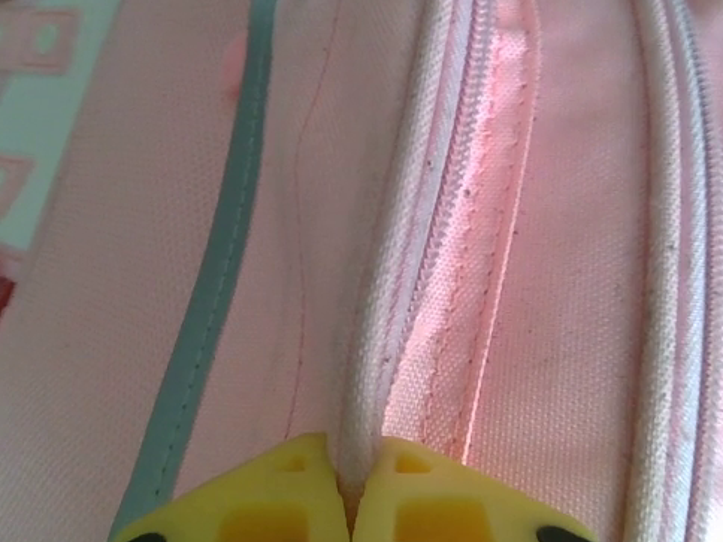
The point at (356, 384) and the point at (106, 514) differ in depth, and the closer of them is the point at (356, 384).
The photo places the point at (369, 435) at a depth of 3.1 inches.
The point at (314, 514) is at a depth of 2.6 inches.
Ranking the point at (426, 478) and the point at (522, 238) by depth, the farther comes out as the point at (522, 238).
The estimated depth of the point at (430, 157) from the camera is 3.5 inches.
